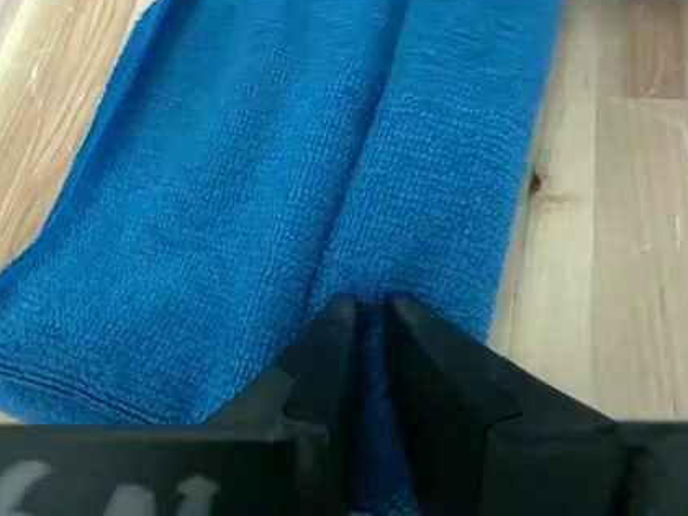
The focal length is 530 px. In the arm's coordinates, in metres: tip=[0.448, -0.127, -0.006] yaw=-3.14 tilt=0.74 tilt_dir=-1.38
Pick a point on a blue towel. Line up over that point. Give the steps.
Blue towel: at (361, 274)
Where the gripper would land: (367, 321)
Error right in the image ≈ 0.000 m
Error up in the image ≈ 0.009 m
Image right, in the arm's axes = (cos(yaw), sin(yaw)) = (cos(-3.14), sin(-3.14)) = (-1.000, -0.002)
Image up, in the arm's axes = (-sin(yaw), cos(yaw)) = (0.002, -1.000)
Move = error right × image right + error up × image up = 0.000 × (-1.000, -0.002) + 0.009 × (0.002, -1.000) = (0.000, -0.009) m
Target = tip + move = (0.448, -0.127) + (0.000, -0.009) = (0.448, -0.136) m
Length of the move = √(0.000² + (-0.009)²) = 0.009 m
Already lined up (within 0.02 m)? 0.009 < 0.02, so yes
